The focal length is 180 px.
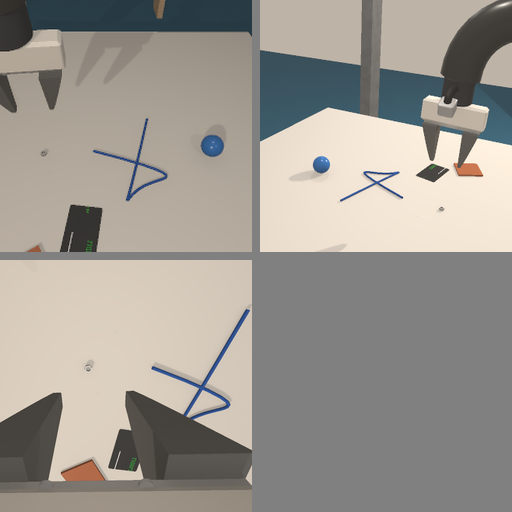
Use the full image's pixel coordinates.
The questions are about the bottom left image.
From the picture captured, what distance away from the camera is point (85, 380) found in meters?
0.25

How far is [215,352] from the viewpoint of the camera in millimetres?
286

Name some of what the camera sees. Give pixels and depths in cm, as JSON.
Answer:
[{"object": "card", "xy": [124, 452], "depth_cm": 31.8}, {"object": "nut", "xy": [88, 370], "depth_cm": 24.7}, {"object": "tile", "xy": [83, 472], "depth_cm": 31.1}]

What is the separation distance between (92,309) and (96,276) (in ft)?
0.12

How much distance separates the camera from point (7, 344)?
0.21 metres

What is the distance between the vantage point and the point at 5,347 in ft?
0.69

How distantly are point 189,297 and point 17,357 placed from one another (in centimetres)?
23.9

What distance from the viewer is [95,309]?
0.22m

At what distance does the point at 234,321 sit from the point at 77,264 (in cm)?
21.8

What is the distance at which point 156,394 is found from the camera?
0.950 ft

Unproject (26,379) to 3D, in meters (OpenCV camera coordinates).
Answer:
(-0.145, -0.008, 0.232)

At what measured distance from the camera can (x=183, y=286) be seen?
0.24 m

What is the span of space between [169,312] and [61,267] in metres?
0.15

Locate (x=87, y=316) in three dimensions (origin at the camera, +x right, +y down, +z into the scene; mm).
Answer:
(-52, -90, 224)

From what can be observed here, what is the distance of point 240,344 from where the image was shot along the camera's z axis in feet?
0.95
